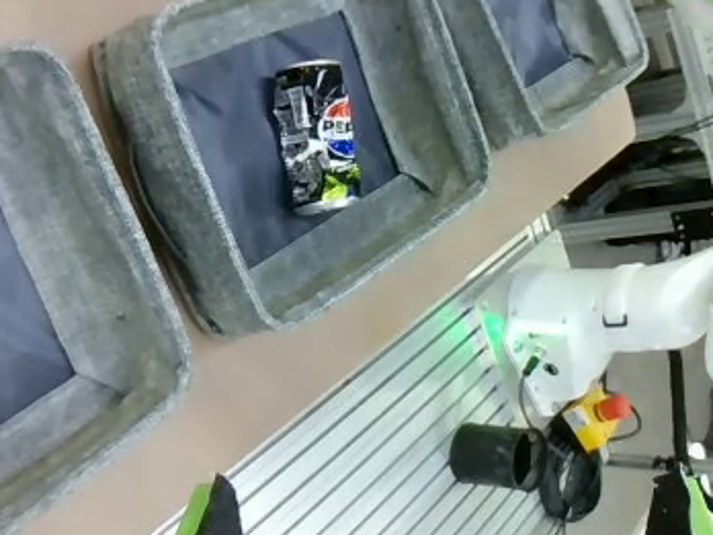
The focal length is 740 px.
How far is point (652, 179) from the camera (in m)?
2.368
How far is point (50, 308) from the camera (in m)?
0.423
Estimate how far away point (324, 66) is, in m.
0.535
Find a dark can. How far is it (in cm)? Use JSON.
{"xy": [310, 101], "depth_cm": 53.7}
